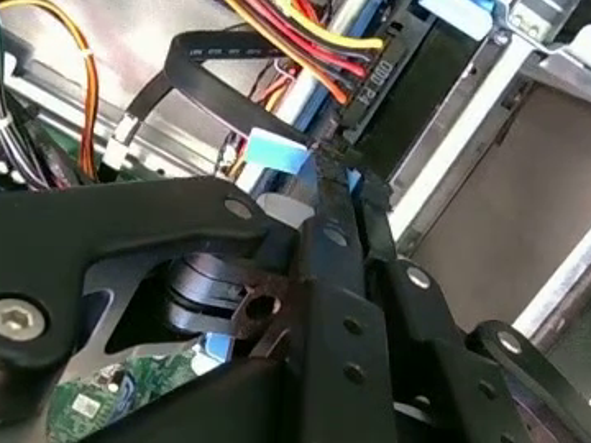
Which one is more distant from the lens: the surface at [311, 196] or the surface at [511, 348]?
the surface at [311, 196]
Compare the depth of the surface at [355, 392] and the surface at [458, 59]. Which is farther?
the surface at [458, 59]
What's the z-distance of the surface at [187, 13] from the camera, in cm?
30.0 cm
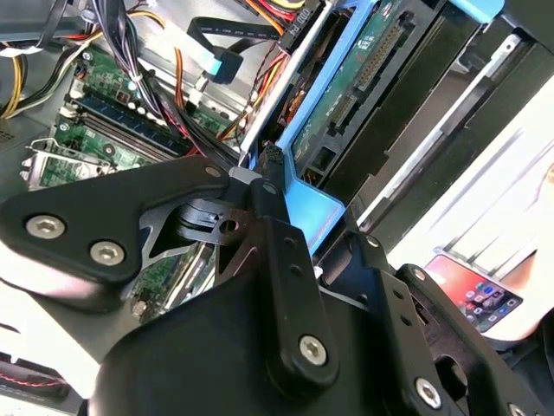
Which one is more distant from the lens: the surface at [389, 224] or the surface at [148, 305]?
the surface at [148, 305]
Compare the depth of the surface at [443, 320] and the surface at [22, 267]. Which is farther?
the surface at [443, 320]
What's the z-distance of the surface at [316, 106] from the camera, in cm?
15.8 cm
